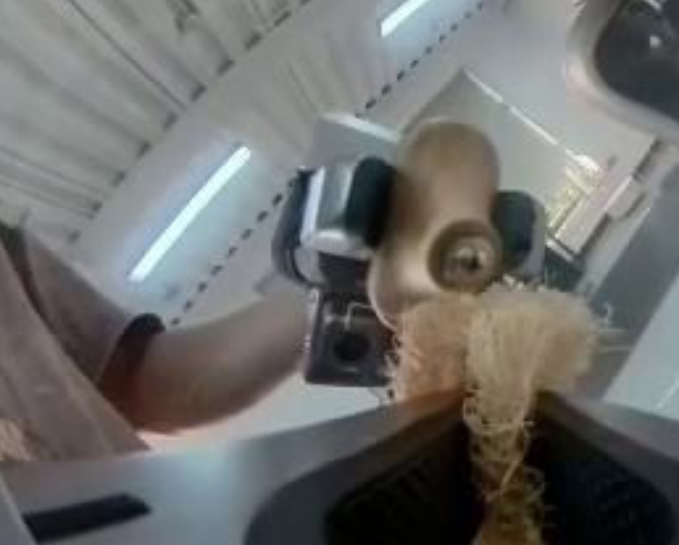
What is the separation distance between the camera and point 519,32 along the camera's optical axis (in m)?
3.438

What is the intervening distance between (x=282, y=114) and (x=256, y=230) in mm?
1356

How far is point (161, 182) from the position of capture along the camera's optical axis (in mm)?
2753

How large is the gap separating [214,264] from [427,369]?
427.6 cm

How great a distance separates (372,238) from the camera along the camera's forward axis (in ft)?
0.388

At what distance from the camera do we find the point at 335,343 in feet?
0.682

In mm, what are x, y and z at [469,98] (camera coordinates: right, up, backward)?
(1276, 1838, -3795)

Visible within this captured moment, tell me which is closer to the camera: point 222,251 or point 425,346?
point 425,346

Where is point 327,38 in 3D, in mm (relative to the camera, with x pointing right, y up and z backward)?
(-202, 1759, -2858)

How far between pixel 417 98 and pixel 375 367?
4.290m

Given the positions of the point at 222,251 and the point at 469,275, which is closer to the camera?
the point at 469,275

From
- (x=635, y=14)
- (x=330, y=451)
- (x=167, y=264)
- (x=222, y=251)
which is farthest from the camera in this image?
(x=222, y=251)

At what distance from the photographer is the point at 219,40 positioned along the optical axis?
224.8 cm

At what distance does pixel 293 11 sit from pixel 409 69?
1974 millimetres

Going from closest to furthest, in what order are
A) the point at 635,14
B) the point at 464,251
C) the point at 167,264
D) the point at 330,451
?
the point at 330,451 < the point at 464,251 < the point at 635,14 < the point at 167,264

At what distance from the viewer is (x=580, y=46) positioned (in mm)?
337

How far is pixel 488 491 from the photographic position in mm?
100

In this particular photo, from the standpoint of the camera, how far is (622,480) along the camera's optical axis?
6.0cm

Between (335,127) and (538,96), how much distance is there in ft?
13.582

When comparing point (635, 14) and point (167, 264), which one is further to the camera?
point (167, 264)

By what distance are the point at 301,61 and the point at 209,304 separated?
8.311ft

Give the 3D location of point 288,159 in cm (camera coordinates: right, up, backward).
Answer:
(-51.7, 104.4, -386.5)

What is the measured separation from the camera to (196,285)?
4.176 meters
